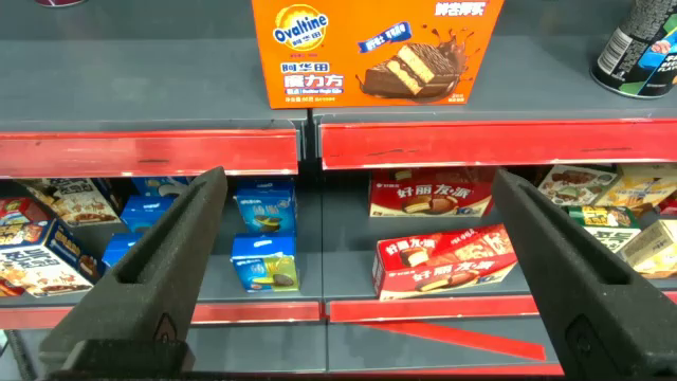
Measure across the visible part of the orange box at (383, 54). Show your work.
True span ≈ 17.9 cm
Endpoints: (260, 54), (483, 54)
Span in the image = 483 − 260 = 223 px
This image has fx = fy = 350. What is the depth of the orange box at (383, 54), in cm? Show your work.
Distance from the camera = focal length × true span / span in the image = 350 × 17.9 / 223 = 28.1 cm
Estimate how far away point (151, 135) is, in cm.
30.2
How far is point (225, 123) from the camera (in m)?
0.308
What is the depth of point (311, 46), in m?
0.271
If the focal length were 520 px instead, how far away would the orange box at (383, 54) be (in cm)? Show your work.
Distance from the camera = focal length × true span / span in the image = 520 × 17.9 / 223 = 41.7 cm
